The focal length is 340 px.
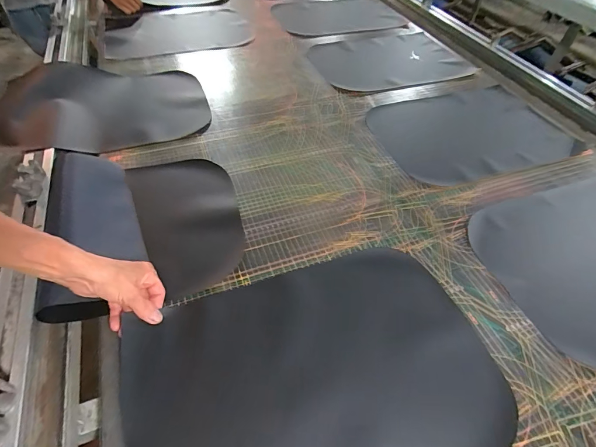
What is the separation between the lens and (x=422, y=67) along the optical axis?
102.5 cm

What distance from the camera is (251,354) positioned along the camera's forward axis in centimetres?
50.9

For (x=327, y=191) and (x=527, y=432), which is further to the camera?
(x=327, y=191)

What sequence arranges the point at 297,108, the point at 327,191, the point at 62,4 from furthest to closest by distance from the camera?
the point at 62,4 > the point at 297,108 > the point at 327,191

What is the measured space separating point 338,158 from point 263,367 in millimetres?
449

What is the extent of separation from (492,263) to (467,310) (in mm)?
121

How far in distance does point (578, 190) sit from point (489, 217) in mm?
227

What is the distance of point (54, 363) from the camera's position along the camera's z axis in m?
0.45

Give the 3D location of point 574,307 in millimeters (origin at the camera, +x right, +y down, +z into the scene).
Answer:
(452, 137, 543)

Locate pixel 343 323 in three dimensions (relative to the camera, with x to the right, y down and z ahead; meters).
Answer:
(0.071, 0.156, 0.519)

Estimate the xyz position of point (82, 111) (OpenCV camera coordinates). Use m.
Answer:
(-0.504, -0.260, 0.796)

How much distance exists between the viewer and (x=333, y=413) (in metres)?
0.47

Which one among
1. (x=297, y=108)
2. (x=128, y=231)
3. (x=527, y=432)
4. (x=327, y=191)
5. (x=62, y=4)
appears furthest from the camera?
(x=62, y=4)

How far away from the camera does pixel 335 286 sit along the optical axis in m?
0.53

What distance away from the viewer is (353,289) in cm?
52.8

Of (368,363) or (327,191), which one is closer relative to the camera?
(368,363)

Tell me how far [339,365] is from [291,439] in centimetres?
11.8

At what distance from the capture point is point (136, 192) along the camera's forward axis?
25.82 inches

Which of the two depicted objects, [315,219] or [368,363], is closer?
[368,363]

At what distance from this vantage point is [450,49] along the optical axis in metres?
1.05

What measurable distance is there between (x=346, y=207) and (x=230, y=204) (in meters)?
0.22

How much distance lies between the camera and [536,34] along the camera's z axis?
6.754ft

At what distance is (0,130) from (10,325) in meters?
0.46
